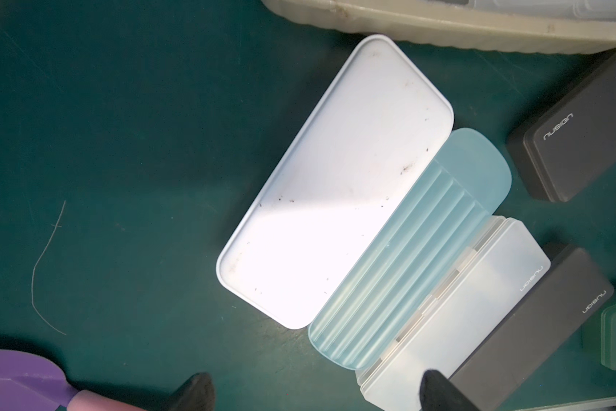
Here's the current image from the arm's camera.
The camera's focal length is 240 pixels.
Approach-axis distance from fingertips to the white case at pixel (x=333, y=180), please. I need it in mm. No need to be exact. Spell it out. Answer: one hundred nine millimetres
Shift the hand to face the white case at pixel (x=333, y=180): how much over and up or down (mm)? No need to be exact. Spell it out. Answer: ten millimetres right and thirty-six millimetres up
